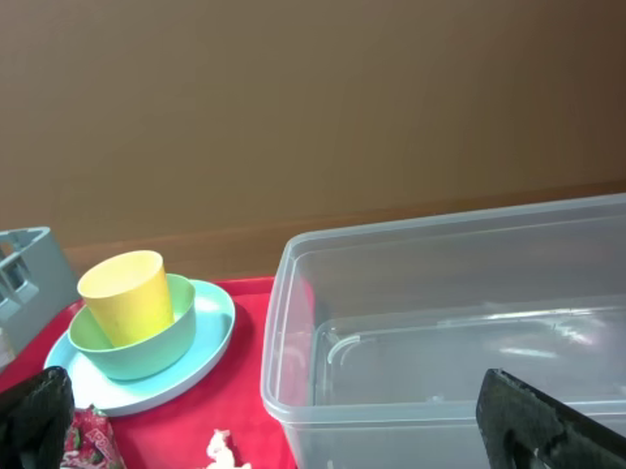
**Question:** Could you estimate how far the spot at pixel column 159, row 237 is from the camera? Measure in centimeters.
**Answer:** Around 65.3 centimeters.

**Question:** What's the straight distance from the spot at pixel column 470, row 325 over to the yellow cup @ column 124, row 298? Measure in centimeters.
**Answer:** About 28.7 centimeters, straight-line.

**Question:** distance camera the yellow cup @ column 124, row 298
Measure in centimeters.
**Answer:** Around 33.0 centimeters.

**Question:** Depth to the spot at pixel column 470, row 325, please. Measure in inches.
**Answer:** Close to 14.5 inches.

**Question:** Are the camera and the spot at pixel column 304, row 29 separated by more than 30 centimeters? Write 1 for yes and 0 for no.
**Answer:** 1

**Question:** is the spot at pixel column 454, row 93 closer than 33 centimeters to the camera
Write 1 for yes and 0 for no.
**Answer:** 0

